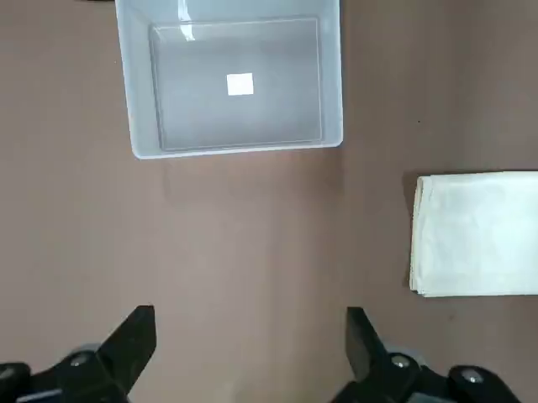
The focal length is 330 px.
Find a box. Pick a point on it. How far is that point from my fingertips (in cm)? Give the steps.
Where the fingertips would meet: pixel (253, 311), depth: about 15.6 cm
Box: pixel (231, 85), depth: about 58.0 cm
Forward = object depth - fingertip depth = 58.0 - 15.6 = 42.4 cm
Right of the fingertips: about -6.1 cm
Down from the fingertips: about -26.7 cm
Straight-line distance = sqrt(forward^2 + right^2 + down^2) = sqrt(42.4^2 + (-6.1)^2 + (-26.7)^2) = 50.5 cm
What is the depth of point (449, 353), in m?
0.657
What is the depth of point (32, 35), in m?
0.559
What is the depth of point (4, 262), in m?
0.615
